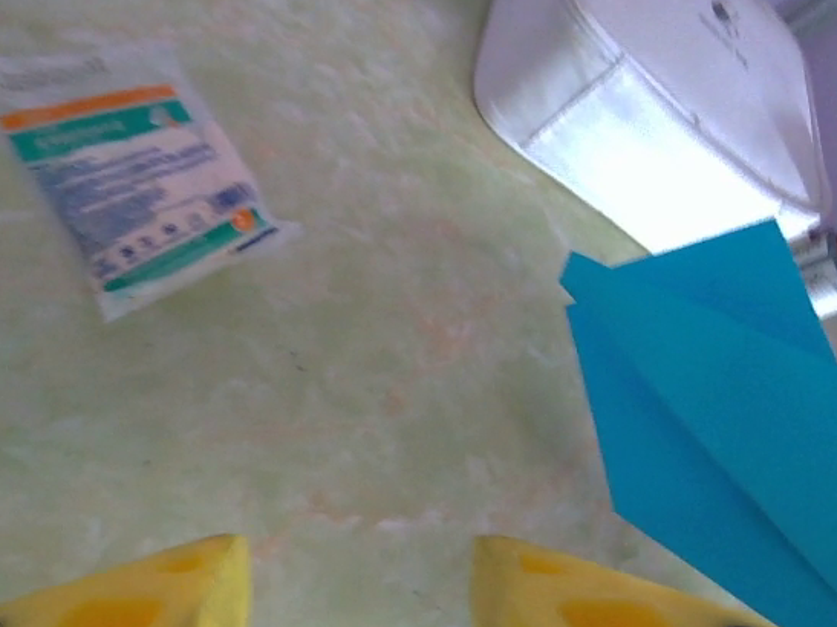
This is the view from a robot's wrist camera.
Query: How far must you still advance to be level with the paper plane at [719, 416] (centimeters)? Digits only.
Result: 11
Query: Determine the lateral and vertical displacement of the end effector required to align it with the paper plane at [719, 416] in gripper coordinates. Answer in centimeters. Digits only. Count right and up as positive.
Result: [13, -6]
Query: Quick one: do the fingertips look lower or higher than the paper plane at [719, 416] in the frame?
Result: lower
